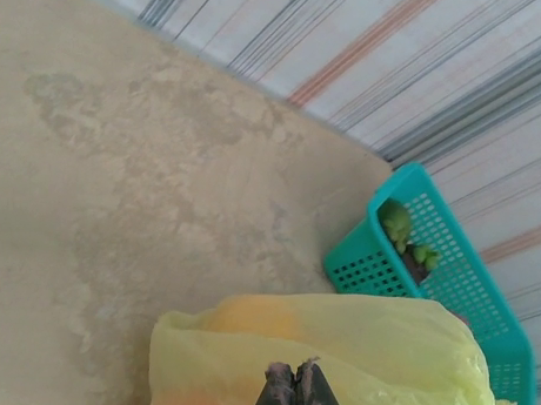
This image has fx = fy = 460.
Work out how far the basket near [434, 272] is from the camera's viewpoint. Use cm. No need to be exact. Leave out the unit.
70
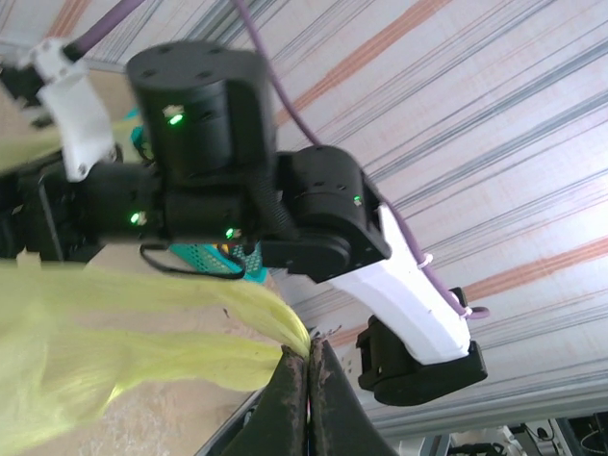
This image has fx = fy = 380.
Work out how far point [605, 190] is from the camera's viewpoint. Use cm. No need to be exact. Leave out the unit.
63
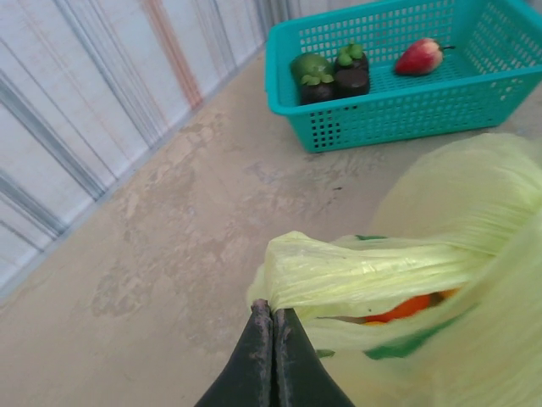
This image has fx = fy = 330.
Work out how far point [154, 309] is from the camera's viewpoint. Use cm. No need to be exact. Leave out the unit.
39
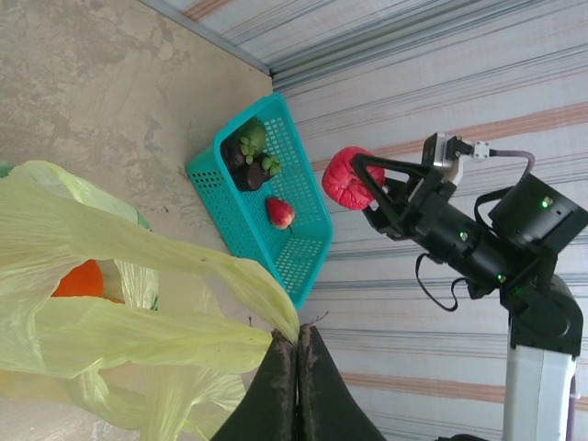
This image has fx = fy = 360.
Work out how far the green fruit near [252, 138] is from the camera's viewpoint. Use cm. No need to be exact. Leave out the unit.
68
